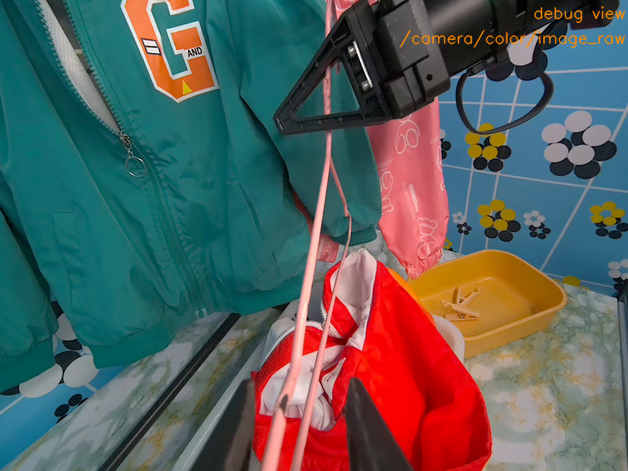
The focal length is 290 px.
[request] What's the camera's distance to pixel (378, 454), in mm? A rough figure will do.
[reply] 67 mm.
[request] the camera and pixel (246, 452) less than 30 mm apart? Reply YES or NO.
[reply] NO.
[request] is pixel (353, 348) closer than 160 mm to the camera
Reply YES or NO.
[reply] NO.
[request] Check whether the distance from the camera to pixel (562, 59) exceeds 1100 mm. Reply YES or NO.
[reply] NO.
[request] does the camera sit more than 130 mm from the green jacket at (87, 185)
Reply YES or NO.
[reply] YES.
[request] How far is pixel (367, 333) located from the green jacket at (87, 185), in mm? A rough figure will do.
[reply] 354 mm.
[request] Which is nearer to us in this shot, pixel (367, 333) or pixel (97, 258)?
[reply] Pixel (97, 258).
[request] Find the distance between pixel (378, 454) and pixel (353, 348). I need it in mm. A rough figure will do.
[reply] 323 mm.
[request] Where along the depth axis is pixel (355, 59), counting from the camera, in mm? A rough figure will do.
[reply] 189 mm.
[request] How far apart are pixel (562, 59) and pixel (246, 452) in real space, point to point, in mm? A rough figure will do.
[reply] 718 mm.
